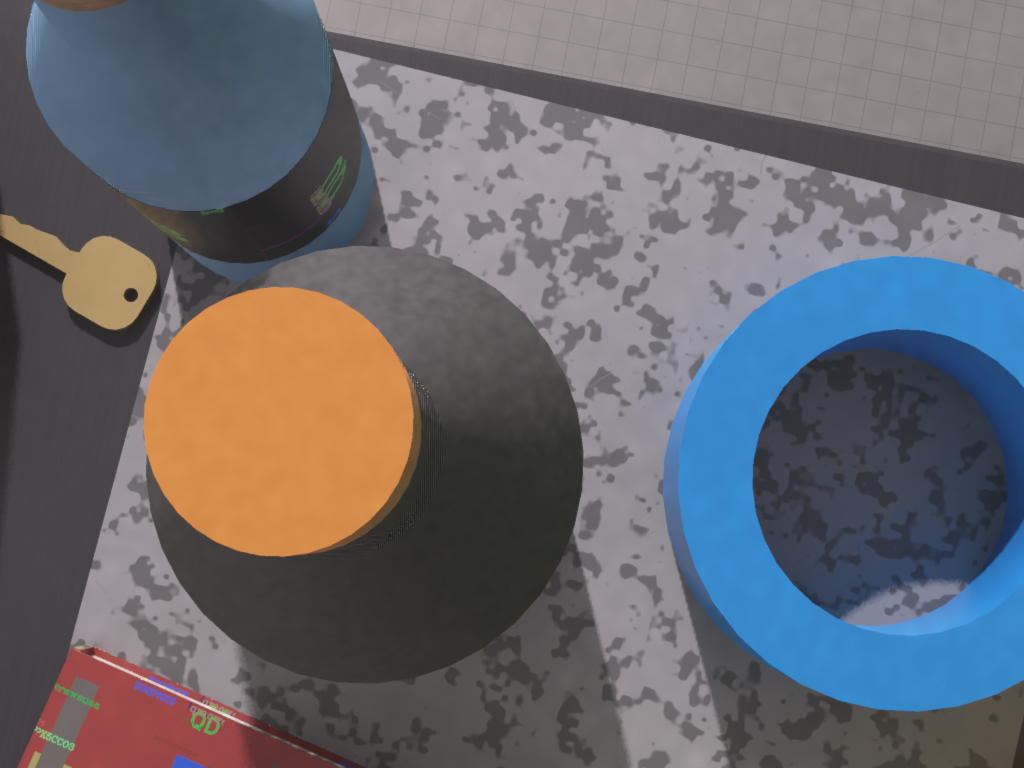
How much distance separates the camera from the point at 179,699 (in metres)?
0.480

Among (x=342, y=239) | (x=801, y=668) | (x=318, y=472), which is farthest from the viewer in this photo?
(x=342, y=239)

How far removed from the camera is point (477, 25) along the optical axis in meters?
1.319

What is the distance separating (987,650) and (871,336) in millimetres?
84

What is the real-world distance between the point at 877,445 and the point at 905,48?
0.871m

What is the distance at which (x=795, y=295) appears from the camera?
46.0cm

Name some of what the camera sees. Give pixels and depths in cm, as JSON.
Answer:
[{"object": "key", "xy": [93, 273], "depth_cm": 50.6}]

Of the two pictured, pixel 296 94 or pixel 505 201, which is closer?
pixel 296 94

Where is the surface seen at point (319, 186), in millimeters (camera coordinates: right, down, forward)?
(-45, -46, 428)

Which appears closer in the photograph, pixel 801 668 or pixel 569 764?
pixel 801 668

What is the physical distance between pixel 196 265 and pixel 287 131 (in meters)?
0.146

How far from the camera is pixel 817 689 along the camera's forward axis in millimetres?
452

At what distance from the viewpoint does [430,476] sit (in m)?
0.251

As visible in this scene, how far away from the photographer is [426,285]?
305 mm

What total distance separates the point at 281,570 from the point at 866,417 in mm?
266

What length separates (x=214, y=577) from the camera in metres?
0.299

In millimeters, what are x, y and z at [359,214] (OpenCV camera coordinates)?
(-41, -46, 498)

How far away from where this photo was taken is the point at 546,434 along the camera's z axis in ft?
0.998
